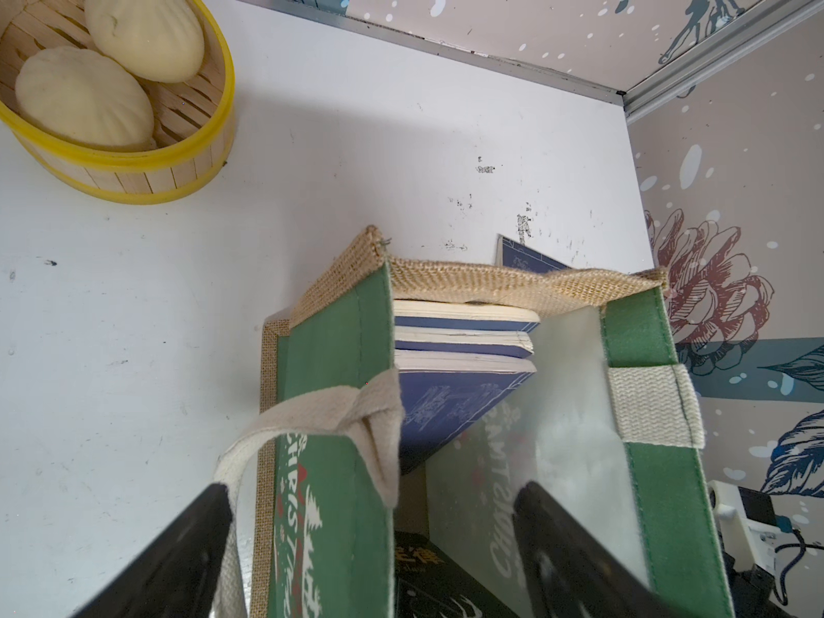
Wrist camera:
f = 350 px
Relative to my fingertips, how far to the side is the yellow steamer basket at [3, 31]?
0.264 metres to the left.

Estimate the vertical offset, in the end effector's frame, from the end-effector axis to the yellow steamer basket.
0.139 metres up.

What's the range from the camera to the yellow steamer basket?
0.249 metres.

